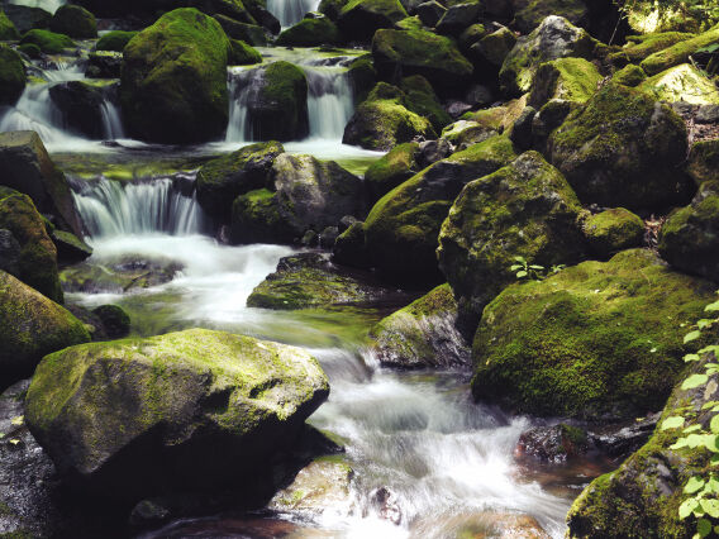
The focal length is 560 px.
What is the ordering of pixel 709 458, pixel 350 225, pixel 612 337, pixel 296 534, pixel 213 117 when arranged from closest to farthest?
pixel 709 458
pixel 296 534
pixel 612 337
pixel 350 225
pixel 213 117

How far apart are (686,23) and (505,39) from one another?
5.89 metres

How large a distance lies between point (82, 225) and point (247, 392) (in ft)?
27.3

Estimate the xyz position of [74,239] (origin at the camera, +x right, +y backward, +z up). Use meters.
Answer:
(-4.95, -9.93, 0.52)

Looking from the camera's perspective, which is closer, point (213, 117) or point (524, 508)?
point (524, 508)

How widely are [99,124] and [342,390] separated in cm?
1275

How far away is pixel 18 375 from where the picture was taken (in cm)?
510

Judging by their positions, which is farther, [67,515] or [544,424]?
[544,424]

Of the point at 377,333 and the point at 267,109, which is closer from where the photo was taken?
the point at 377,333

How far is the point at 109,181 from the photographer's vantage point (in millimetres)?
11832

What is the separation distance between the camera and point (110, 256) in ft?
33.4

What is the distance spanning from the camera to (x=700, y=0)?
6.40m

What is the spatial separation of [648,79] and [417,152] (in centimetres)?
402

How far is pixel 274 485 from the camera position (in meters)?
4.15

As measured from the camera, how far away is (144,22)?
24666mm

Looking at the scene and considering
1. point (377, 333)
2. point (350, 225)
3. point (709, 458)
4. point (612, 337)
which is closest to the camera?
point (709, 458)

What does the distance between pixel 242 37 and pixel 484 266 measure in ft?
63.6

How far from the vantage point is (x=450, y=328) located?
663 cm

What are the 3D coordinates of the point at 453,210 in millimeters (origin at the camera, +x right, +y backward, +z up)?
(1118, -6664, 697)

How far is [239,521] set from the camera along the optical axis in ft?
12.6

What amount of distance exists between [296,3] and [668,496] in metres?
30.8

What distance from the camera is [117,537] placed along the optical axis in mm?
3775

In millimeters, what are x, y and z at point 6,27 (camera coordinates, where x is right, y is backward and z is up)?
(-12707, -20727, 8744)
